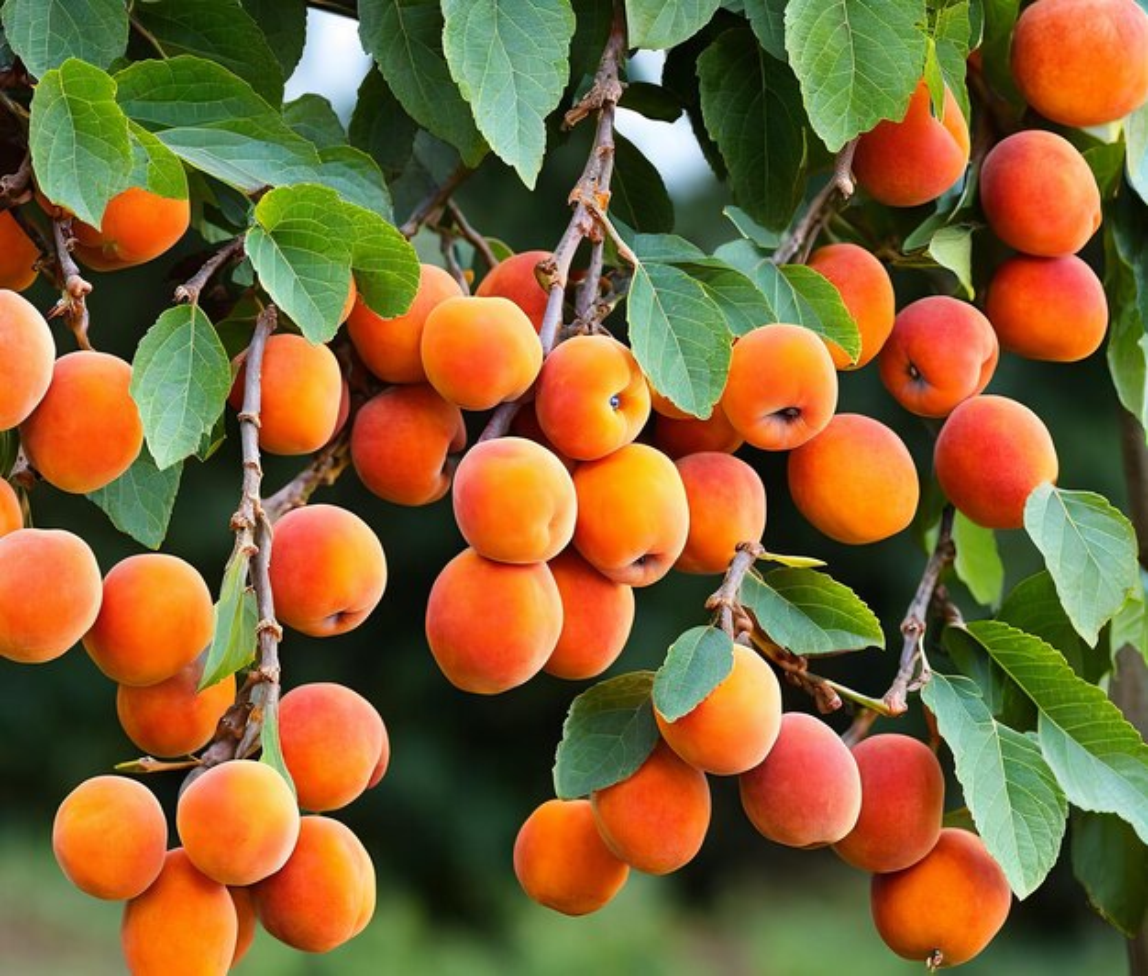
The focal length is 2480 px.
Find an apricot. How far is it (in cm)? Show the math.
Pixel: (943, 901)
Edges: (884, 940), (1000, 866)
Apparent size = √((1000 - 884)² + (940 - 866)²) = 138 px
Actual size ≈ 4.8 cm
Depth = focal length × actual size / apparent size = 2480 × 4.8 / 138 = 86.3 cm
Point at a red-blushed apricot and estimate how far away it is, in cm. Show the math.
Pixel: (85, 424)
Edges: (66, 490), (103, 353)
Apparent size = √((103 - 66)² + (490 - 353)²) = 142 px
Actual size ≈ 4.5 cm
Depth = focal length × actual size / apparent size = 2480 × 4.5 / 142 = 78.6 cm
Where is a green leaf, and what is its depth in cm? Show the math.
Pixel: (1002, 784)
Edges: (938, 674), (1046, 876)
Apparent size = √((1046 - 938)² + (876 - 674)²) = 229 px
Actual size ≈ 7.7 cm
Depth = focal length × actual size / apparent size = 2480 × 7.7 / 229 = 83.4 cm
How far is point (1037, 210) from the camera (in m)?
0.92
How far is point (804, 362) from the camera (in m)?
0.82
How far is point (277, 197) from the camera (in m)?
0.79
